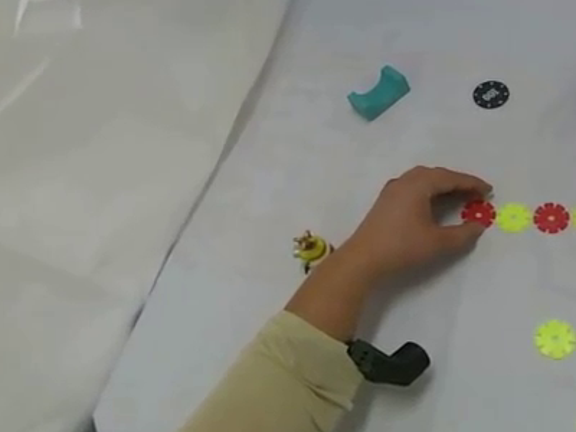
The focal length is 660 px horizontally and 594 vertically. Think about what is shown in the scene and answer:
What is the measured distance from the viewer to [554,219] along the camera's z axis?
0.57 metres

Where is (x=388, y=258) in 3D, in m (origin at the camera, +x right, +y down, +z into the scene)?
(0.082, 0.039, 0.553)

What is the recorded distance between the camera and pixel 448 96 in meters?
0.68

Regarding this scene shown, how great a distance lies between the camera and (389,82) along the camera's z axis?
2.258 ft

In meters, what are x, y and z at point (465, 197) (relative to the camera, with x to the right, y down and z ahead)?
(0.162, -0.016, 0.598)

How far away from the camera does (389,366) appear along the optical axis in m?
0.52

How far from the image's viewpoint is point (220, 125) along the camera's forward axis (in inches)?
28.52

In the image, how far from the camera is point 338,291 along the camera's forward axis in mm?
542

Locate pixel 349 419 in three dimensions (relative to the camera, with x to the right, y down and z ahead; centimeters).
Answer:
(5.3, 18.0, 57.1)

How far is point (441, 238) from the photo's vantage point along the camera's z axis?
0.57m

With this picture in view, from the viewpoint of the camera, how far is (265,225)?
68.9 centimetres

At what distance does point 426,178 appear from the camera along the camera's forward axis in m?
0.58
